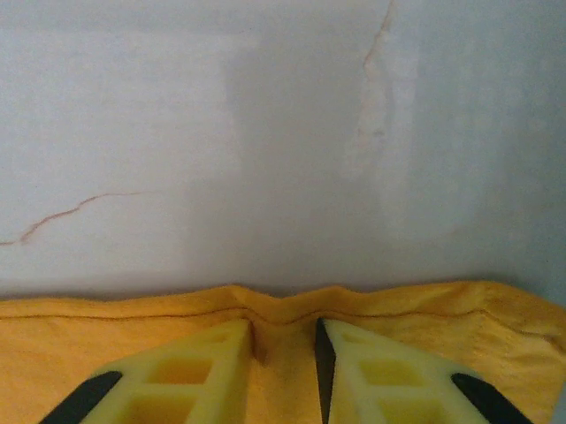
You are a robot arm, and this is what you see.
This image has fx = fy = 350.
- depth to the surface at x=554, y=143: 3 inches
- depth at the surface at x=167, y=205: 3 inches
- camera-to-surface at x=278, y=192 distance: 3 inches
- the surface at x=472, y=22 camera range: 3 inches
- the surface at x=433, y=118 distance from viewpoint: 3 inches
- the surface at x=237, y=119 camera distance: 3 inches
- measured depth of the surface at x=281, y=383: 4 inches
